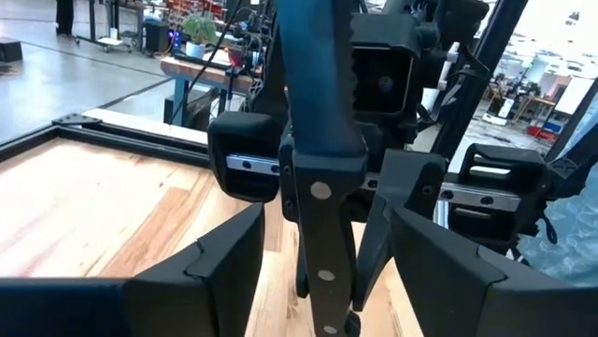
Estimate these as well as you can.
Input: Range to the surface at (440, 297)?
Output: 0.074 metres
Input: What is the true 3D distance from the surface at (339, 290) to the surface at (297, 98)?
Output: 0.077 metres
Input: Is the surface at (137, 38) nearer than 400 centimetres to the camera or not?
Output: no
